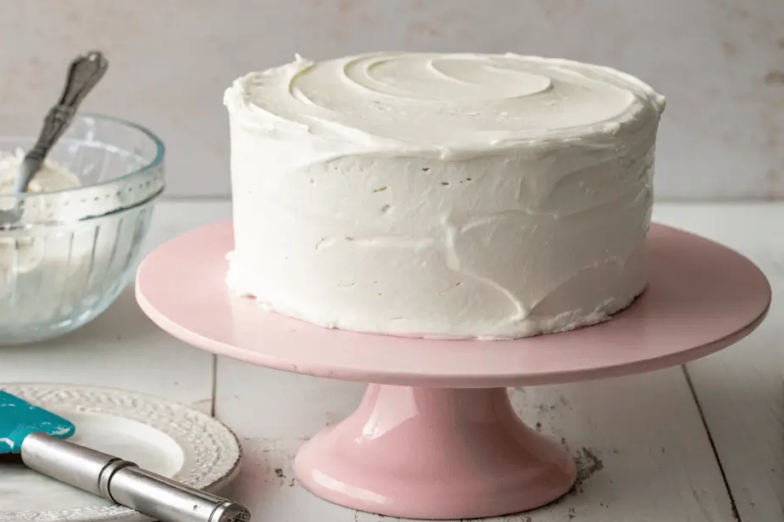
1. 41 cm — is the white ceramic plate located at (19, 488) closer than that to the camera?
nope
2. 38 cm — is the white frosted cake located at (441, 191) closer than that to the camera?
nope
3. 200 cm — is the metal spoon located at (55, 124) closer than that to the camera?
yep
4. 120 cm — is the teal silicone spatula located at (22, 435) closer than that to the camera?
yep
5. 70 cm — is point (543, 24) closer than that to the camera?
nope
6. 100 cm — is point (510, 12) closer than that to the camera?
nope
